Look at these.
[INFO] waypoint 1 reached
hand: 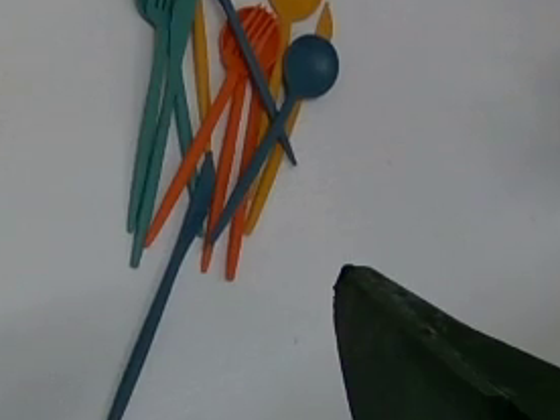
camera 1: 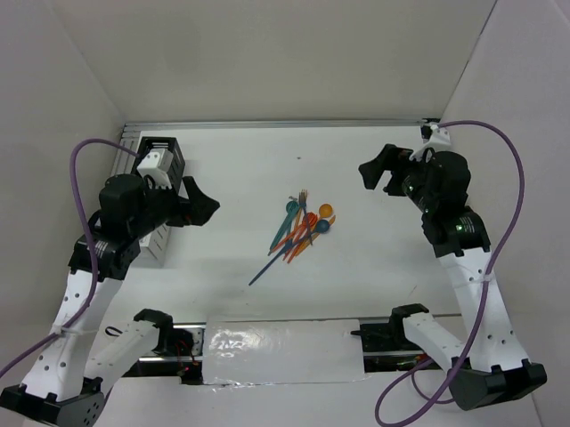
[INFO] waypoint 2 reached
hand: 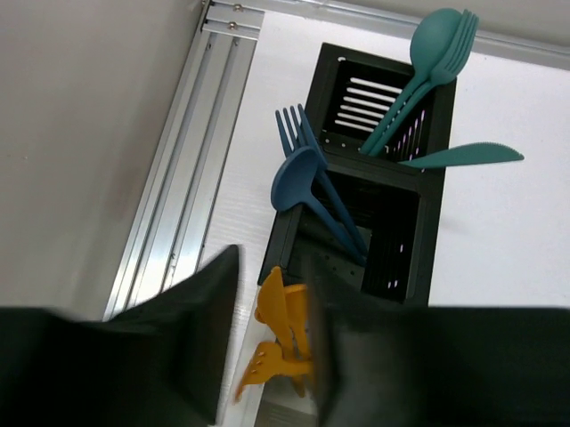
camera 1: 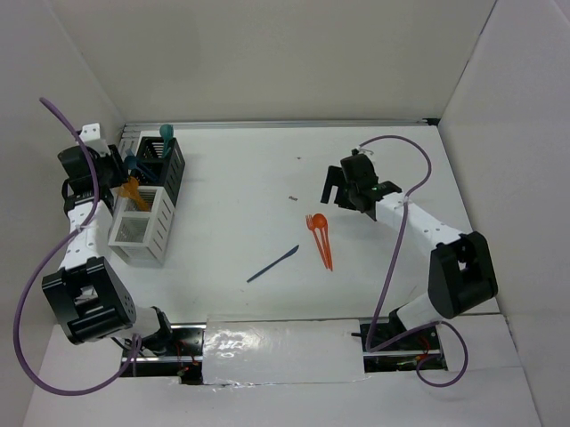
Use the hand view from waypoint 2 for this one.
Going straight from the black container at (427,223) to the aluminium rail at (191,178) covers 10in.
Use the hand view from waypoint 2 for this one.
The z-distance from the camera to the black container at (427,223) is 9in.
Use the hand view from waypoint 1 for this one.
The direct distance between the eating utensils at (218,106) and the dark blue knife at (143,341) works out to 6in.
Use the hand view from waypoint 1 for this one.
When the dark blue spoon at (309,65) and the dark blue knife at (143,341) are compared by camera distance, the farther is the dark blue spoon.
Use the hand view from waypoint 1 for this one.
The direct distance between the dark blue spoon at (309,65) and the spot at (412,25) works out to 5in.
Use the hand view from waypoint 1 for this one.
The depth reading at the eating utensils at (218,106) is 20in.
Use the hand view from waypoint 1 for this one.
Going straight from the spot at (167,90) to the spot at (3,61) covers 4in.
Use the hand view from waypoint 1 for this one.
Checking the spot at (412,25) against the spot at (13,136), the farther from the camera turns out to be the spot at (412,25).
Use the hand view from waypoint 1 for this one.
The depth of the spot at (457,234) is 24in.
